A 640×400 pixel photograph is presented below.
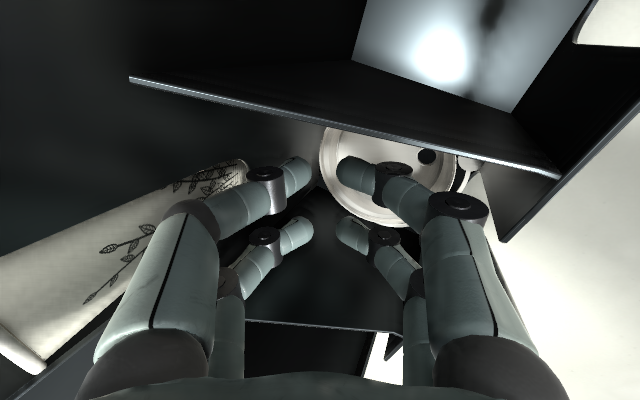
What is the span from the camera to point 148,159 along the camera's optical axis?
0.064 metres

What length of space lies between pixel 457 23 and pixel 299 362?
249mm

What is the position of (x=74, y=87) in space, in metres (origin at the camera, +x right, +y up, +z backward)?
(-0.045, 0.021, -0.045)

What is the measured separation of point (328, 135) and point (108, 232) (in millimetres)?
140

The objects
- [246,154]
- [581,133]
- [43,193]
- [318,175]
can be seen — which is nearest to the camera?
[43,193]

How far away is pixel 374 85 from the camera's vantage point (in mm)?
107

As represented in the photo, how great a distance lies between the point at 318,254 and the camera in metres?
0.157

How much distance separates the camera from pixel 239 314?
92 millimetres

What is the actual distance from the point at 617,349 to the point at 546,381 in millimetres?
260

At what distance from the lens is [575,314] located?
0.617 feet

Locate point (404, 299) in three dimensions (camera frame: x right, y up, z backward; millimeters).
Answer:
(36, -43, -105)

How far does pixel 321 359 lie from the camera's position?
203 millimetres

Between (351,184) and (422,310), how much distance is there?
0.059m

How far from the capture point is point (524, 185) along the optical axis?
85 mm

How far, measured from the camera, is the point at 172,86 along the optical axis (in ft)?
0.176

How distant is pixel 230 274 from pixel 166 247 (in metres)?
0.046

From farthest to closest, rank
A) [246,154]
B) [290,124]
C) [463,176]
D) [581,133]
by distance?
1. [463,176]
2. [290,124]
3. [246,154]
4. [581,133]

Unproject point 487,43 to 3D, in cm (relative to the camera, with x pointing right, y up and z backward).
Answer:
(8.7, 8.1, -12.7)

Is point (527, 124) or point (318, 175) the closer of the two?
point (527, 124)

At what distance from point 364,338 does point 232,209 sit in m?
0.198

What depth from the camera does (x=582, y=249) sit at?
0.166 m

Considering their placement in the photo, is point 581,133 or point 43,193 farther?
point 581,133

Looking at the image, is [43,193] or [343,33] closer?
[43,193]
